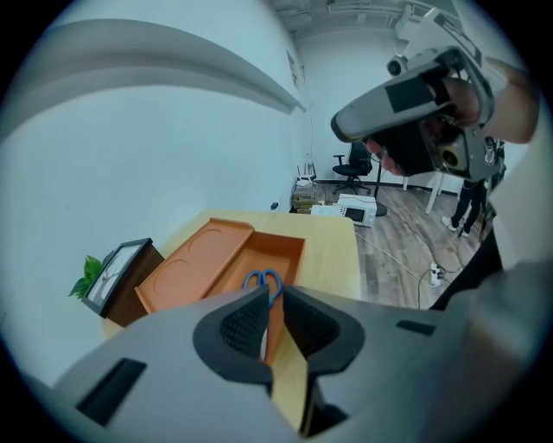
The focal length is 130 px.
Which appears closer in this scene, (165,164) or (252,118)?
(165,164)

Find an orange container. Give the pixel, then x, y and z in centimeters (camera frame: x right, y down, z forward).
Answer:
(289, 247), at (2.8, 5.3, 27.7)

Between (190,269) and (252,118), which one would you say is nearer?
(190,269)

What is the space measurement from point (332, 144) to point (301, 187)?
4.257ft

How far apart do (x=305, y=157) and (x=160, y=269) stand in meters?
2.671

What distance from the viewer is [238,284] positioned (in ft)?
0.830

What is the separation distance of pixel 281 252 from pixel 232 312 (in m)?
0.231

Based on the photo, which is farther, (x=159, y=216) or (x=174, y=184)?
(x=174, y=184)

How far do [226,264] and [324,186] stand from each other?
2.632 m

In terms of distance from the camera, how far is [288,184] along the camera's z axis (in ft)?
5.463

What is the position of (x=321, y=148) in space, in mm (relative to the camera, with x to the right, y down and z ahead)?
(870, -1440, 2263)

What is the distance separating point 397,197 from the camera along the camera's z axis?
180.0 cm

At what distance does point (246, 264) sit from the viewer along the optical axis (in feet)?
0.949

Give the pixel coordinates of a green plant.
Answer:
(85, 277)

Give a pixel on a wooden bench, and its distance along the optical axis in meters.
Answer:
(332, 255), 0.281 meters

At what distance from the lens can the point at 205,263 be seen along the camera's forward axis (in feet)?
0.732

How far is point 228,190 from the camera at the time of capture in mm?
725

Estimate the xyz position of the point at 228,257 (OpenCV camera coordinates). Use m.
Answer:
(-0.091, 0.066, 0.231)

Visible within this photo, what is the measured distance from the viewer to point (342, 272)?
243mm

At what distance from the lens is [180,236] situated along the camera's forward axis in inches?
17.07
